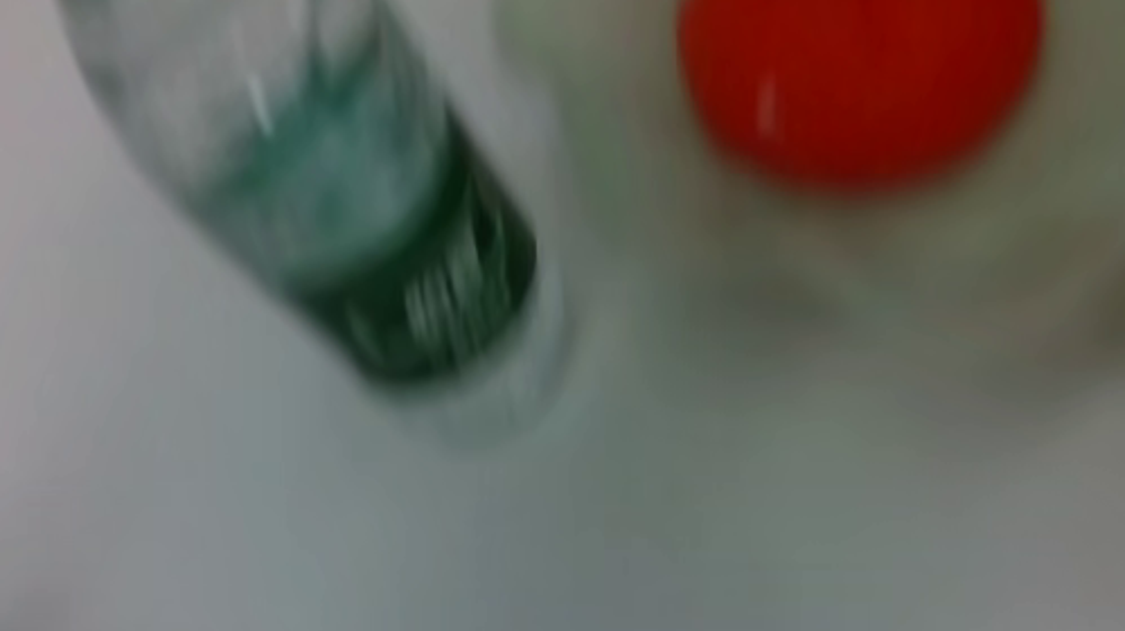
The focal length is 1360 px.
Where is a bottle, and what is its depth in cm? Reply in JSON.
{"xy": [246, 55], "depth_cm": 25.3}
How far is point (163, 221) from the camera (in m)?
0.44
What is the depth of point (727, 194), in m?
0.34
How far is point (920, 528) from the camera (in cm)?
31.5
